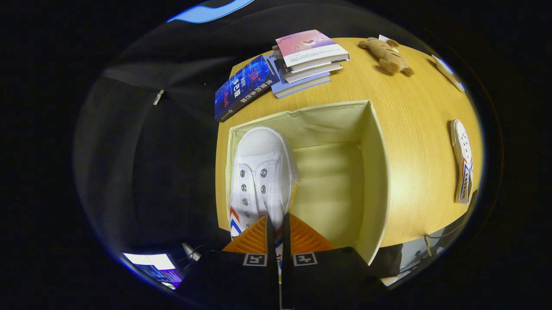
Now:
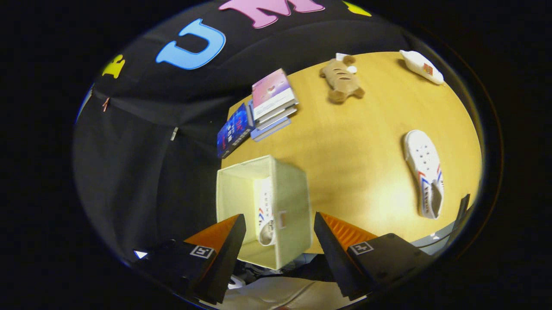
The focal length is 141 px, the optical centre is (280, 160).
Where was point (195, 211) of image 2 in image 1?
[178, 194]
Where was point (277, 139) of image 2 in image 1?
[312, 97]
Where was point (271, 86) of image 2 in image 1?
[308, 40]
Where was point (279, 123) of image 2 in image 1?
[316, 78]
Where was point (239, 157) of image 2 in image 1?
[248, 119]
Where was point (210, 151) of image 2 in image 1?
[199, 118]
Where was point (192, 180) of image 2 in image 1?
[175, 153]
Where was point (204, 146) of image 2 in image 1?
[192, 112]
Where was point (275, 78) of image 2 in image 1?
[312, 35]
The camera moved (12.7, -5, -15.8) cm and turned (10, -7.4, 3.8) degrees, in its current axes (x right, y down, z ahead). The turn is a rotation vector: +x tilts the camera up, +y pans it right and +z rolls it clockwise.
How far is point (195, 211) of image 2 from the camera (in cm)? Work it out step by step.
Match in image 1: (178, 194)
Lens distortion: too large to triangulate
Depth ≈ 77.9 cm
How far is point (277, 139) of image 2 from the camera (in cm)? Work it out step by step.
Match in image 1: (312, 97)
Lens distortion: too large to triangulate
Depth ≈ 50.5 cm
